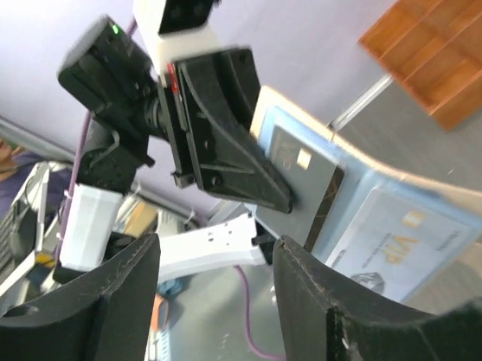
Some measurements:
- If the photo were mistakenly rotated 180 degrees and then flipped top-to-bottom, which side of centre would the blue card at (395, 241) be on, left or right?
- Left
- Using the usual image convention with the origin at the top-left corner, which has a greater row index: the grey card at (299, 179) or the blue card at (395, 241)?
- The blue card
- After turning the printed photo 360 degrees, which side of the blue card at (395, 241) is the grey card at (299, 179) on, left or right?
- Left
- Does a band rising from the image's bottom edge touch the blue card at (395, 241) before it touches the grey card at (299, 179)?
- Yes
